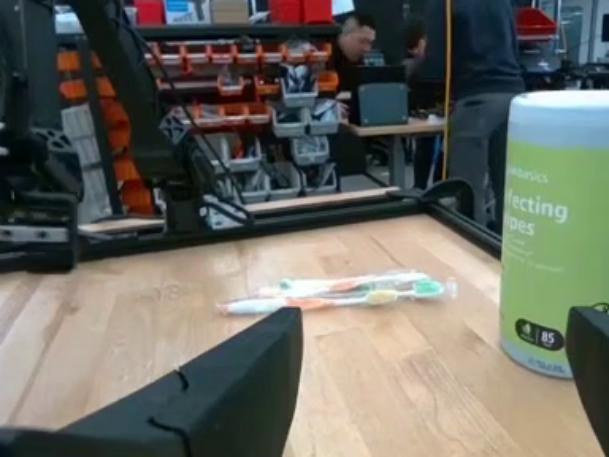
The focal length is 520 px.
Question: How much more must the gripper move forward for its fingers to be level with the green-and-white wipes canister @ [584, 134]? (Unit: inches)
Answer: 9.6 inches.

Question: As viewed from the wrist camera, by how much is the green-and-white wipes canister @ [584, 134] above or below the gripper's line? (Unit: inches)
Answer: 0.1 inches up.

Question: What's the lateral misalignment of the green-and-white wipes canister @ [584, 134] relative to the jaws? (Unit: inches)
Answer: 4.8 inches right.

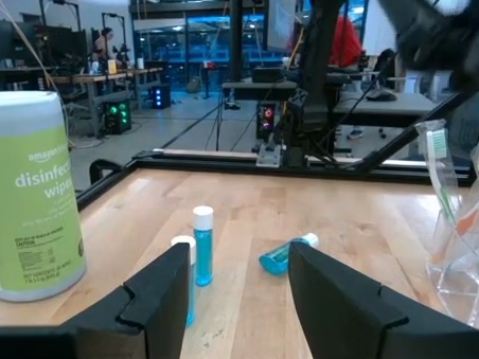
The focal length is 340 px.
Question: How much more must the gripper move forward for its fingers to be level with the green wipes canister @ [4, 126]? (Unit: inches)
Answer: 8.5 inches.

Question: As viewed from the wrist camera, by how much is the green wipes canister @ [4, 126] above or below the gripper's line? (Unit: inches)
Answer: 0.3 inches up.

Question: What's the lateral misalignment of the green wipes canister @ [4, 126] relative to the jaws? (Unit: inches)
Answer: 7.7 inches left.

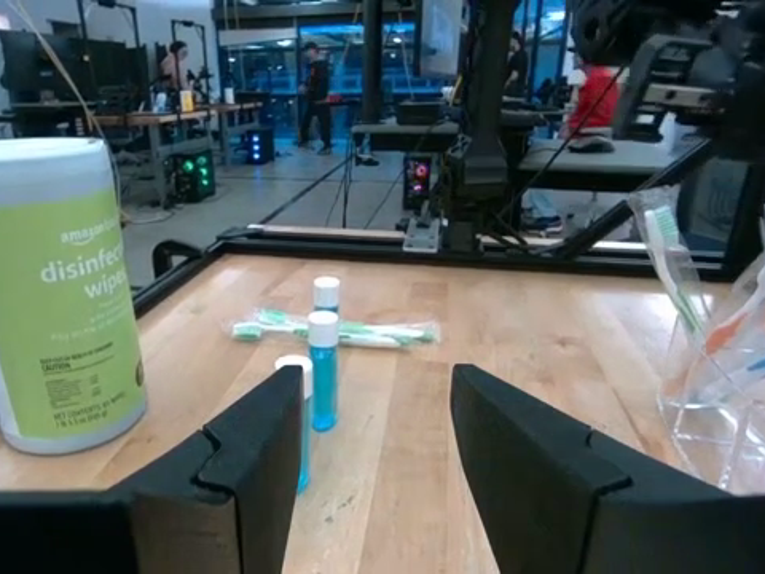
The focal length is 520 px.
Question: How much more must the gripper move forward for its fingers to be level with the green wipes canister @ [24, 190]? (Unit: inches)
Answer: 8.5 inches.

Question: As viewed from the wrist camera, by how much is the green wipes canister @ [24, 190] above or below the gripper's line? (Unit: inches)
Answer: 0.3 inches up.

Question: What's the lateral misalignment of the green wipes canister @ [24, 190] relative to the jaws? (Unit: inches)
Answer: 7.7 inches left.

